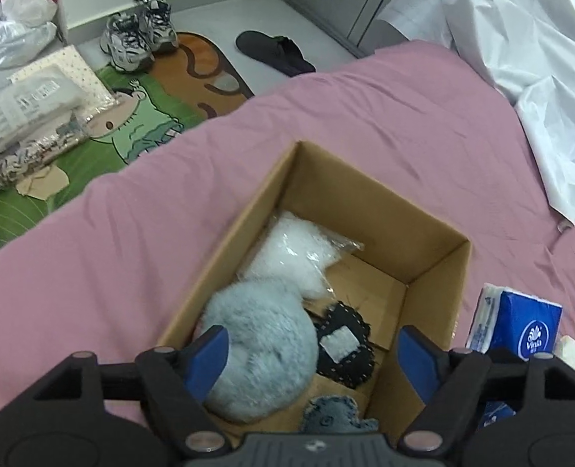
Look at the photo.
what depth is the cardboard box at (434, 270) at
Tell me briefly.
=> From the viewpoint of this photo, the cardboard box at (434, 270) is 28.5 cm away.
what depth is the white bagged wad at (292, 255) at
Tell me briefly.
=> From the viewpoint of this photo, the white bagged wad at (292, 255) is 27.7 cm away.
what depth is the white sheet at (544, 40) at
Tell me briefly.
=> From the viewpoint of this photo, the white sheet at (544, 40) is 57.6 cm away.
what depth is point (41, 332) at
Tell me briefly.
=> From the viewpoint of this photo, point (41, 332) is 22.8 cm away.
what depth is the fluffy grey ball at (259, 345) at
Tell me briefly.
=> From the viewpoint of this photo, the fluffy grey ball at (259, 345) is 21.0 cm away.
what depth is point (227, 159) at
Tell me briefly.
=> From the viewpoint of this photo, point (227, 159) is 34.0 cm away.
